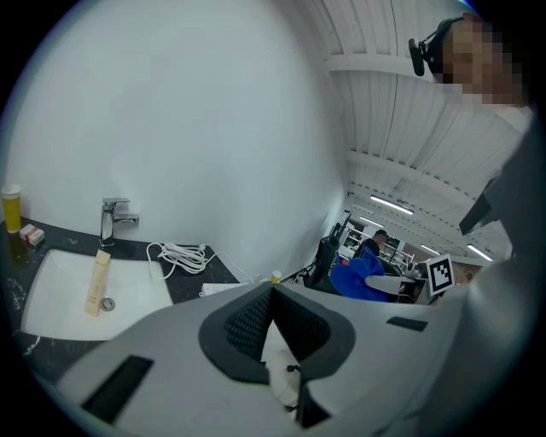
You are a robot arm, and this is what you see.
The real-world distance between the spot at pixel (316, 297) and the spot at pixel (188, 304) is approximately 8.2 cm.
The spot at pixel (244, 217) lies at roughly 122.1 cm from the camera.
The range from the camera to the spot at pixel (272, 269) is 228.1 cm.
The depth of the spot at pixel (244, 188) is 107.4 cm.
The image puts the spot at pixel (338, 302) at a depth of 6.7 cm.
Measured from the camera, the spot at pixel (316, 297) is 7.6 cm away.
